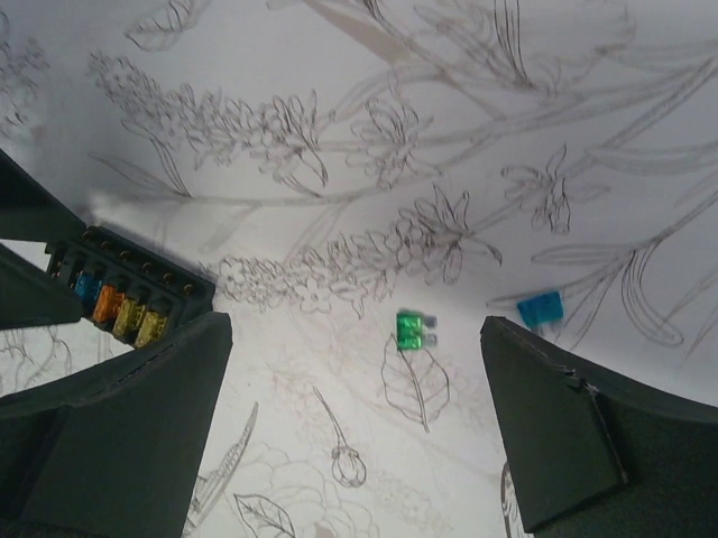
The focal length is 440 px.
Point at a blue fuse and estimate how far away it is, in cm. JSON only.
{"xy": [544, 308], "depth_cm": 20.0}
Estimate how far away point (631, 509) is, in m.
0.070
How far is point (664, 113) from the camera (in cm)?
18.6
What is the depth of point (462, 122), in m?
0.211
